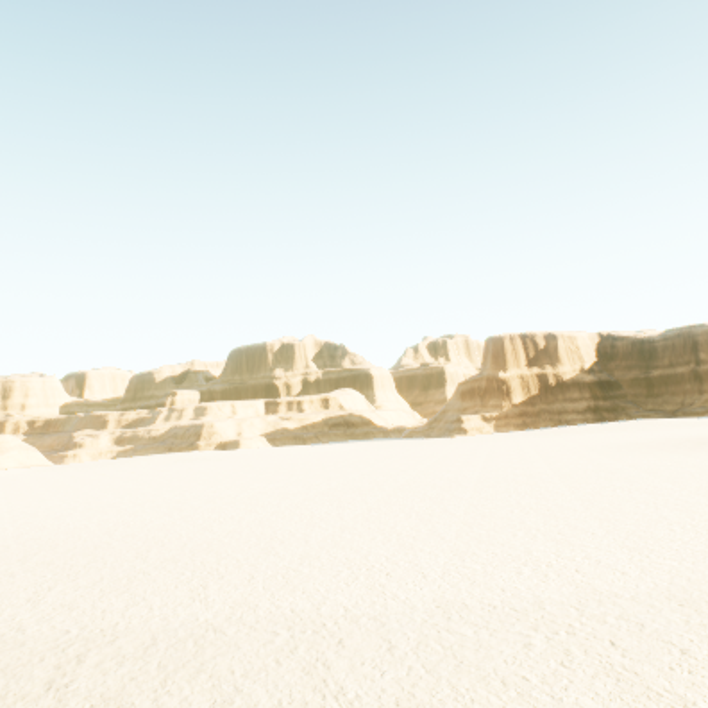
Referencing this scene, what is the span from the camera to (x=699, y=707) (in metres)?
6.36

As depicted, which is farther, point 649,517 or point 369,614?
point 649,517

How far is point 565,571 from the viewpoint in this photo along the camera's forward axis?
1171 cm

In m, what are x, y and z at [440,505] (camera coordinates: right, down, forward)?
(3.14, 5.30, 21.60)

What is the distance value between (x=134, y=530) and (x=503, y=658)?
1649 cm

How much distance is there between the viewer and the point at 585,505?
19.2 meters

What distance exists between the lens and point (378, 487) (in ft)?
95.4

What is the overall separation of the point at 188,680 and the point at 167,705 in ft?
2.20

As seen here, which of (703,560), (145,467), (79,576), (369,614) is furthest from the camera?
(145,467)

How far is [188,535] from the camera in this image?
756 inches

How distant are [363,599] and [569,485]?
1599 cm

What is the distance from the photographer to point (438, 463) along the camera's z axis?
40.9m

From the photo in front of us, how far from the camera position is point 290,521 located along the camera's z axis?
20.5 metres

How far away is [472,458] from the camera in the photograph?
43567mm

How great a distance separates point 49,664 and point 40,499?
31182 millimetres

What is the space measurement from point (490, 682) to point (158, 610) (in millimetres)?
6539

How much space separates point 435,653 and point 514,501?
44.9ft

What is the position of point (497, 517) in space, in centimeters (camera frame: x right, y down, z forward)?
(435, 482, 1814)

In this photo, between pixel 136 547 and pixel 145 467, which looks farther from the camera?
pixel 145 467

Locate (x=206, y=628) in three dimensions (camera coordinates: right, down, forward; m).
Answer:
(-2.37, 4.35, 10.02)

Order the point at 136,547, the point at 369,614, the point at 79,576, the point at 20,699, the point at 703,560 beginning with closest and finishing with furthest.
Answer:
1. the point at 20,699
2. the point at 369,614
3. the point at 703,560
4. the point at 79,576
5. the point at 136,547

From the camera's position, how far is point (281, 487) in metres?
32.7
